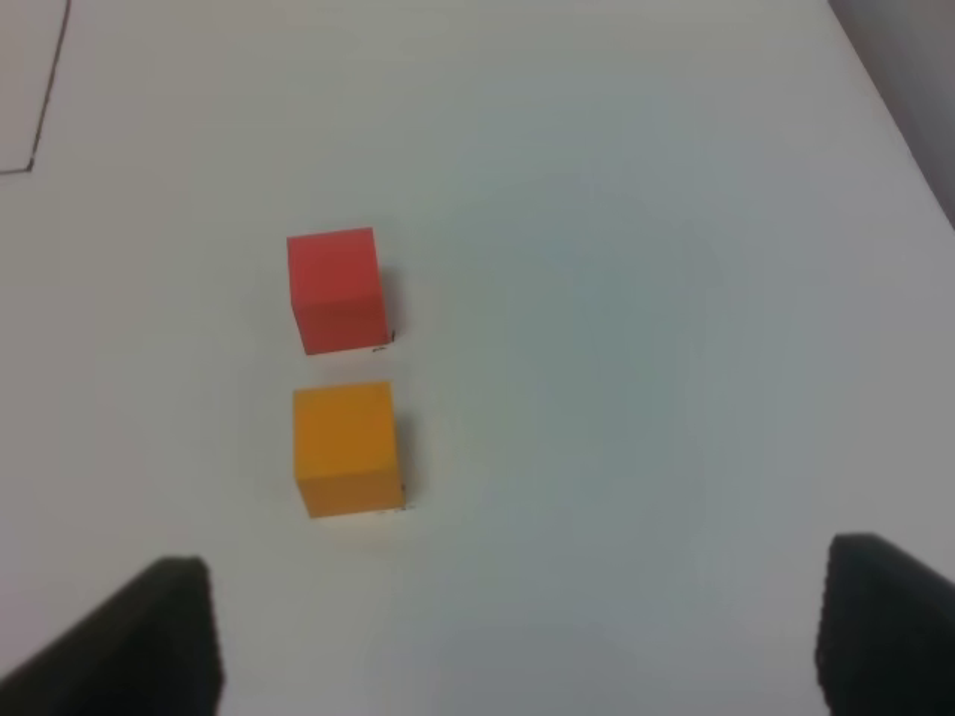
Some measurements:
Working up from the photo's lower edge, would the orange cube at (x=346, y=446) be met later than the red cube at (x=333, y=267)?
A) yes B) no

B) no

Suppose the lens faces north horizontally: is the red cube at (x=333, y=267) more to the west or east of the image centre?
A) east B) west

B) west

